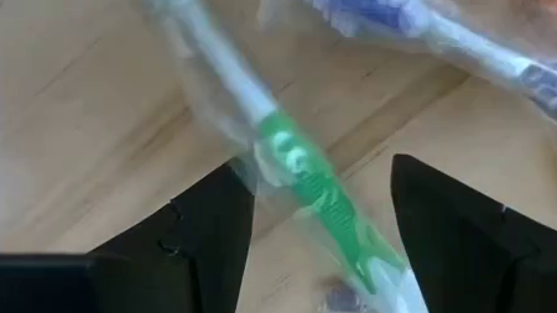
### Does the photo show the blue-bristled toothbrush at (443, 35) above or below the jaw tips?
above

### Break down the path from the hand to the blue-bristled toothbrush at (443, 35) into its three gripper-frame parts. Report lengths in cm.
right: 3.2 cm / up: 3.7 cm / forward: 0.9 cm

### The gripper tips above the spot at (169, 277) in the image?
yes

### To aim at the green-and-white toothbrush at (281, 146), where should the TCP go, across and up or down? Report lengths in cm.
left: 1.1 cm / up: 0.9 cm

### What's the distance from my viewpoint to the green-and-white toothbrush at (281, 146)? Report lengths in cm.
10.6 cm

